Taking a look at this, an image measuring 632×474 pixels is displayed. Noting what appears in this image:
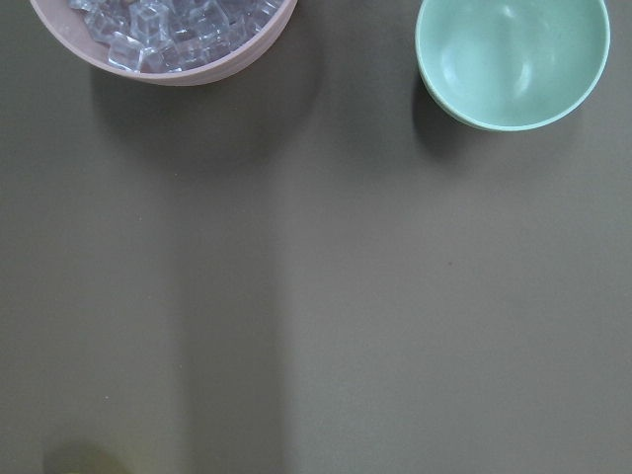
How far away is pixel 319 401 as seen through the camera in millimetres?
385

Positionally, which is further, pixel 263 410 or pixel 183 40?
pixel 263 410

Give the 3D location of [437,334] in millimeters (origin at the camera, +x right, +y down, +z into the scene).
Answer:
(100, 82, 378)

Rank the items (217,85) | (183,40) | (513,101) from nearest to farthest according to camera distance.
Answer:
(183,40)
(513,101)
(217,85)

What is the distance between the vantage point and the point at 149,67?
33.6 cm

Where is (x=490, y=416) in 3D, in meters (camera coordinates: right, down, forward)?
(0.142, 0.149, 0.375)

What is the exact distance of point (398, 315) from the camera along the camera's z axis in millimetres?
380

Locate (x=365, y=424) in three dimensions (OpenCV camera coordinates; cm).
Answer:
(4.1, 15.8, 38.2)

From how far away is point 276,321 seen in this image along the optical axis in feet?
1.27

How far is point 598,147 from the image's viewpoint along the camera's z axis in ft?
1.21

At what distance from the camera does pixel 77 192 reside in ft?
1.31

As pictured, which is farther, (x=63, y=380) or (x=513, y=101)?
(x=63, y=380)

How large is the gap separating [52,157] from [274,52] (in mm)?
214

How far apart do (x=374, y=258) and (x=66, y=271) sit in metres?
0.27

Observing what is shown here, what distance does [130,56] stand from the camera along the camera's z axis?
33.3 cm

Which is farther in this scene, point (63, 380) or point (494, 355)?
point (63, 380)

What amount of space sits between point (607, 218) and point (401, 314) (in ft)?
0.60

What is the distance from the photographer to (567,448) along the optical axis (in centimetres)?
37.1

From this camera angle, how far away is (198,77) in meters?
0.31

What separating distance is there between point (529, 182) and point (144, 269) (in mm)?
331

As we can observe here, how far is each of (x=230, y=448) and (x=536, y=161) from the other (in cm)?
35.1

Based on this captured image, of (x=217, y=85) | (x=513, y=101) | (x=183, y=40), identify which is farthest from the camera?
(x=217, y=85)

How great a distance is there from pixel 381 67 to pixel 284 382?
0.908 ft
